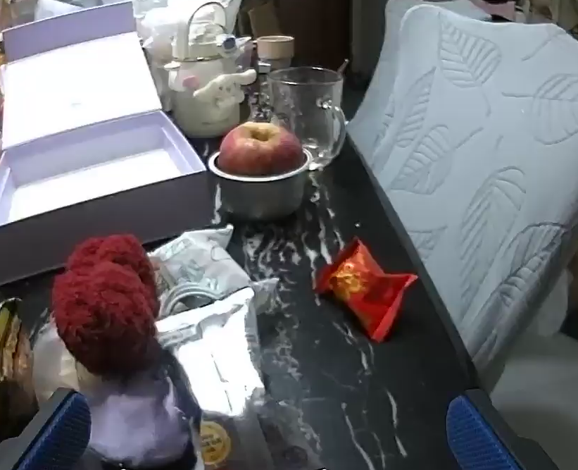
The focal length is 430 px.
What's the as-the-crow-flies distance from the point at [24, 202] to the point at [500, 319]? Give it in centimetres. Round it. 56cm
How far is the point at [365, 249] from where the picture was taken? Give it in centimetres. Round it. 33cm
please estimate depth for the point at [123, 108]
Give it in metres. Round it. 0.54m
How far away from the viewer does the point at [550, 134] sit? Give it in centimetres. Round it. 38cm
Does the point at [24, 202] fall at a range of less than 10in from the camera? no
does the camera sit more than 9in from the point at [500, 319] yes
